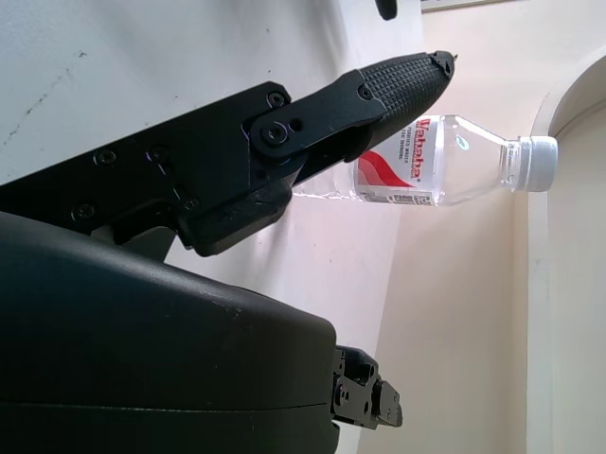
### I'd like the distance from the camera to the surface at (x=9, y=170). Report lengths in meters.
0.113 m

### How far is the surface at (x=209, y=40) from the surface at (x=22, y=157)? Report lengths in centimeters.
11.2 cm

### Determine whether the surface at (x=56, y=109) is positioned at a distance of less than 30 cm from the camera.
yes

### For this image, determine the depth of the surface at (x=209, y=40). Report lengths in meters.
0.190 m

